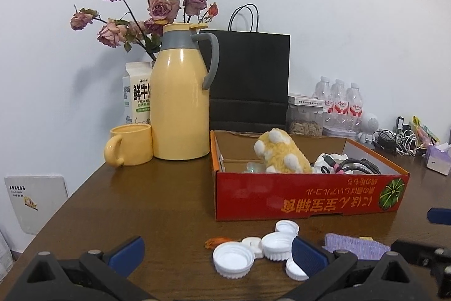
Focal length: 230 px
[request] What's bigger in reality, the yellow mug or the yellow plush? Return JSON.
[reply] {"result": "yellow mug"}
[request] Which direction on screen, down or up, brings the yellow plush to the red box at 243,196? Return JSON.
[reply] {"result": "down"}
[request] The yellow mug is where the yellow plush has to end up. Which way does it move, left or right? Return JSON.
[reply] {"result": "left"}
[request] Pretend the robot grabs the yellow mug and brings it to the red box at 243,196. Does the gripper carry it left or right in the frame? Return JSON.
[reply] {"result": "right"}
